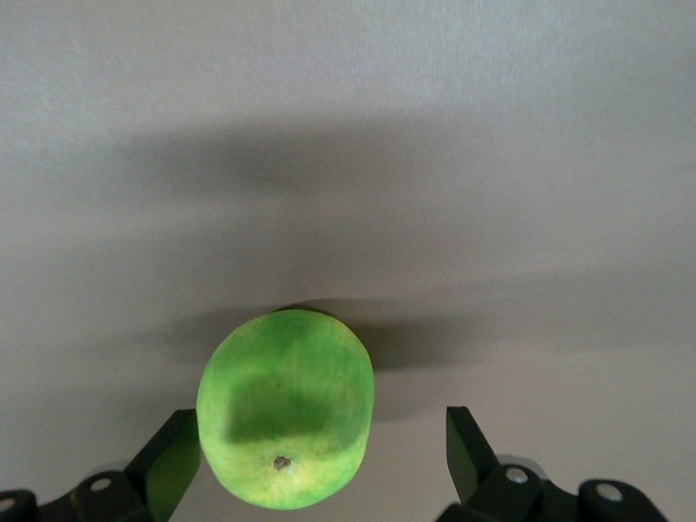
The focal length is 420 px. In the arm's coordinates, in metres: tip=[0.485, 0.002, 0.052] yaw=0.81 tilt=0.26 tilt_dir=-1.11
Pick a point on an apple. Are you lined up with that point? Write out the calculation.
Apple: pixel (286, 401)
Going straight down, the gripper lands at: (322, 415)
Offset right in the image ≈ -0.014 m
Offset up in the image ≈ 0.007 m
Image right, in the arm's axes = (cos(yaw), sin(yaw)) = (cos(0.81), sin(0.81)) = (0.689, 0.724)
Image up, in the arm's axes = (-sin(yaw), cos(yaw)) = (-0.724, 0.689)
Move = offset right · image right + offset up · image up = -0.014 · (0.689, 0.724) + 0.007 · (-0.724, 0.689) = (-0.015, -0.005) m
New position = tip + move = (0.485, 0.002) + (-0.015, -0.005) = (0.470, -0.003) m
Distance to move = √((-0.015)² + (-0.005)²) = 0.016 m
Lined up (within 0.02 m)? 0.016 < 0.02, so yes
